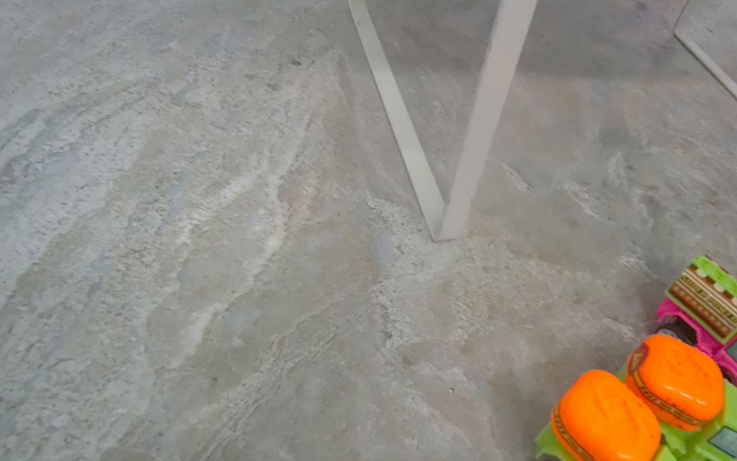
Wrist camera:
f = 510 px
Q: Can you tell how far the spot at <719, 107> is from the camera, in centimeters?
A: Estimated at 35.1 cm.
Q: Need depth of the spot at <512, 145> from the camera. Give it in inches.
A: 11.2 in from the camera.
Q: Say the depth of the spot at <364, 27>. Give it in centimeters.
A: Around 34.1 cm.
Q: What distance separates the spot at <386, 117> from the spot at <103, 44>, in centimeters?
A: I get 15.0 cm.
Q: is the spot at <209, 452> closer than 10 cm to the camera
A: no
